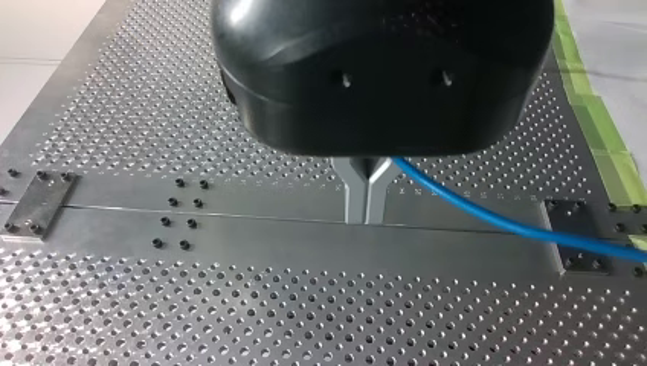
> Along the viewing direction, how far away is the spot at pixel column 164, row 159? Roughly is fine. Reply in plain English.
In camera coordinates, the spot at pixel column 164, row 159 has a depth of 24 in.
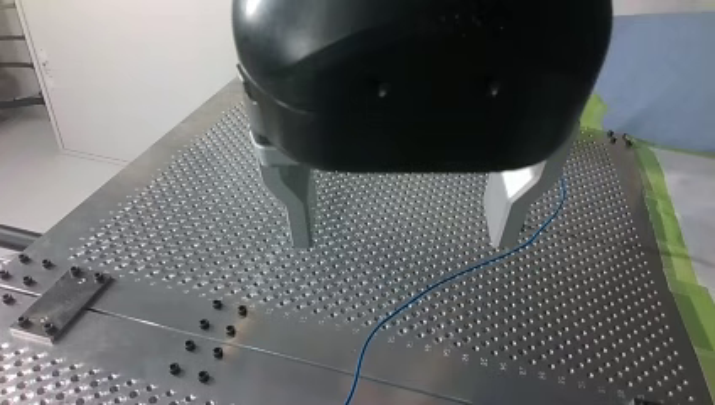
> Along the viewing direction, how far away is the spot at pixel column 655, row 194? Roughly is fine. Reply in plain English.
In camera coordinates, the spot at pixel column 655, row 194 has a depth of 34 in.
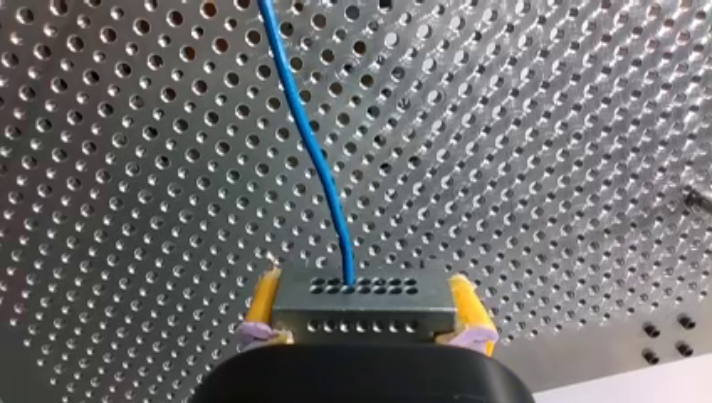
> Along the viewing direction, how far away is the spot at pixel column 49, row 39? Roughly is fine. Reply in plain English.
In camera coordinates, the spot at pixel column 49, row 39 has a depth of 11 in.
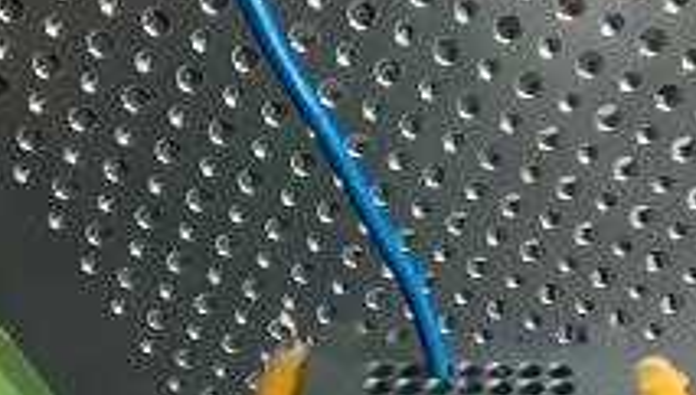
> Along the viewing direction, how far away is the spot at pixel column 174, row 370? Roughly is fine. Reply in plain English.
In camera coordinates, the spot at pixel column 174, row 370 has a depth of 15 in.
